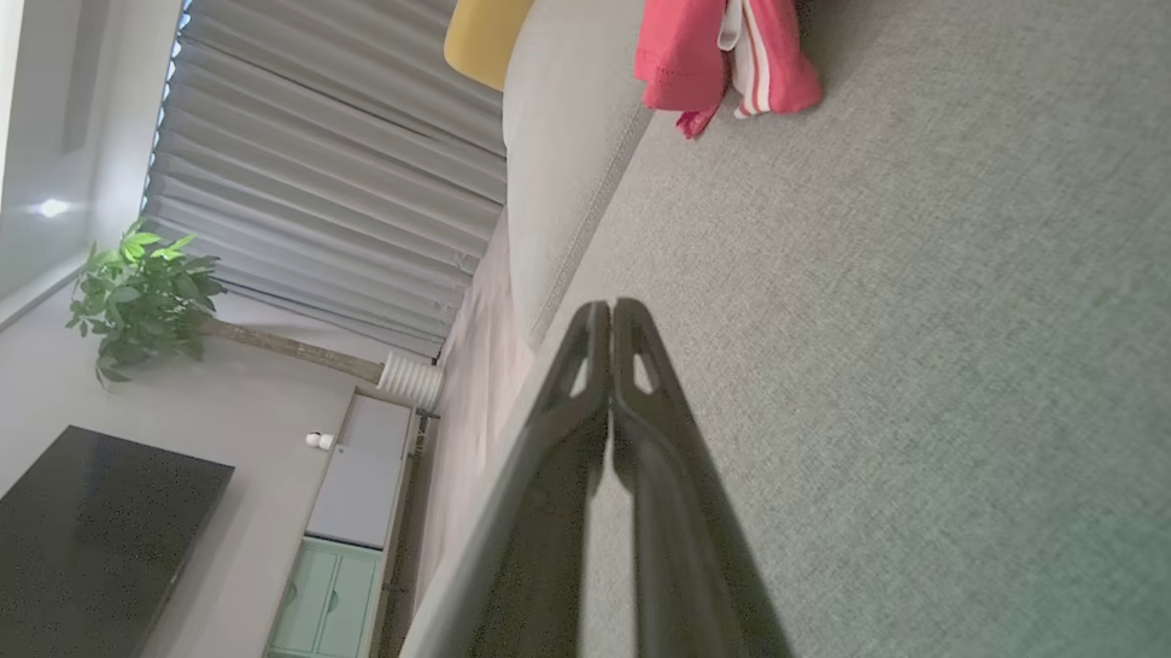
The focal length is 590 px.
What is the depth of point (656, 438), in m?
0.07
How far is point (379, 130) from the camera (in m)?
3.73
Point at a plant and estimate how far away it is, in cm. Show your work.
Pixel: (140, 297)
Edge pixels: (120, 381), (164, 239)
Apparent size = sqrt((164 - 120)^2 + (381 - 239)^2) = 149 px
Actual size ≈ 79.5 cm
Depth = focal length * actual size / apparent size = 590 * 79.5 / 149 = 314.8 cm
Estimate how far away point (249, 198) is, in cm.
375.7
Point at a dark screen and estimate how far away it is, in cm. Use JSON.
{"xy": [62, 538], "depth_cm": 210.9}
